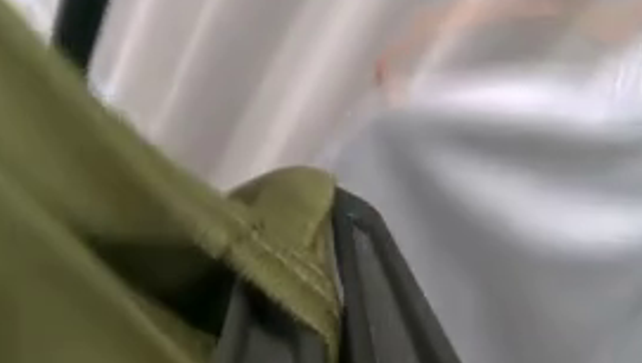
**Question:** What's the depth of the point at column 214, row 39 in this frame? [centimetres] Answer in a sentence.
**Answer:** Relative to the camera, the point at column 214, row 39 sits at a depth of 138.3 centimetres.

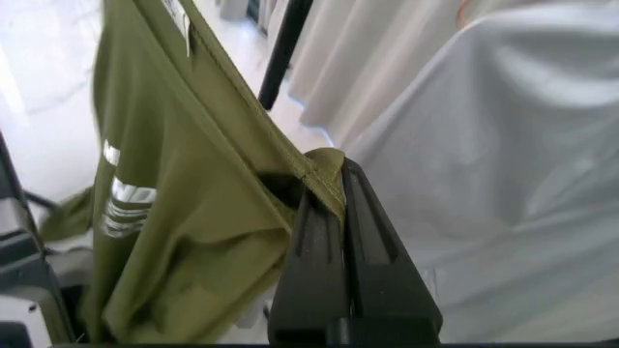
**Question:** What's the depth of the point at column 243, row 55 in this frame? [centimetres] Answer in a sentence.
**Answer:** Relative to the camera, the point at column 243, row 55 sits at a depth of 168.2 centimetres.

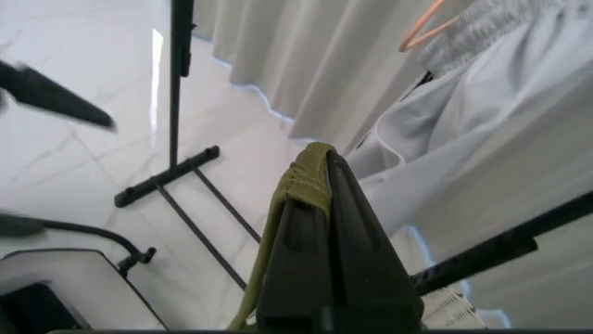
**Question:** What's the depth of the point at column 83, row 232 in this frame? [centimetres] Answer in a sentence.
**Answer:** Relative to the camera, the point at column 83, row 232 sits at a depth of 85.9 centimetres.

